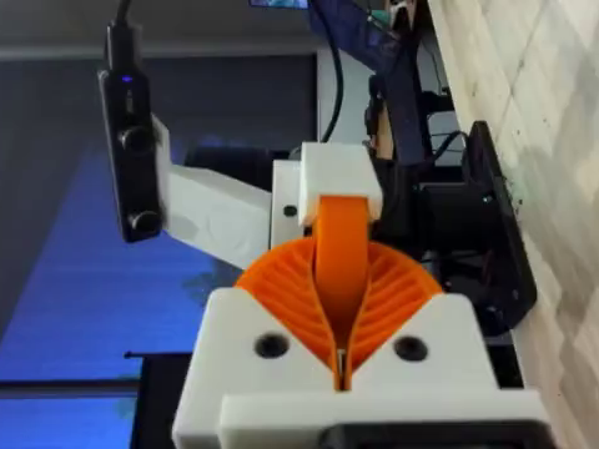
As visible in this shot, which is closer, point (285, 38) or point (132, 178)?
point (132, 178)

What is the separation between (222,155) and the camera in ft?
1.094

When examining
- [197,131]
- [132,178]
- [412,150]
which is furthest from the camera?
[197,131]

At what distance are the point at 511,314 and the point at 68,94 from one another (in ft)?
8.123

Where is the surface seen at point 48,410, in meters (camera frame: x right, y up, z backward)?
(-0.881, -0.657, -1.666)

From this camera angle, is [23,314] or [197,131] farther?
[197,131]

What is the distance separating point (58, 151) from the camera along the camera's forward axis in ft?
7.146

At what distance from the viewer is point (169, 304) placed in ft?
6.010

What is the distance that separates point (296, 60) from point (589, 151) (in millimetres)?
2116

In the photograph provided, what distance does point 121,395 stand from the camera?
1.681 m

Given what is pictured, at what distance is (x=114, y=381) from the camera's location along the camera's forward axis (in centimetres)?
170.3

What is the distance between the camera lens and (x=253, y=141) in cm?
203.8

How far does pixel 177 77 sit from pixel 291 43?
57.2cm

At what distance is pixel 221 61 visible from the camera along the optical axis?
2253 mm

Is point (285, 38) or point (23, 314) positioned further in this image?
point (285, 38)

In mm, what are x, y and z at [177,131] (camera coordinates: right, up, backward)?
(-546, 420, -2085)

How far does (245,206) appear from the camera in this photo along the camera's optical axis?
29.2cm

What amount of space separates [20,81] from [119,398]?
5.582 feet

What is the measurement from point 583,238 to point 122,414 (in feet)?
5.622

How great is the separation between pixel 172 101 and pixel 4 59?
100.0 centimetres

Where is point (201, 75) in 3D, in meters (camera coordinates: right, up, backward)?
(-0.470, 0.721, -2.220)

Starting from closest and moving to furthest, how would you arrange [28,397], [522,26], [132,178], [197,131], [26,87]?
[132,178], [522,26], [28,397], [197,131], [26,87]

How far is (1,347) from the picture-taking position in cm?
178.3
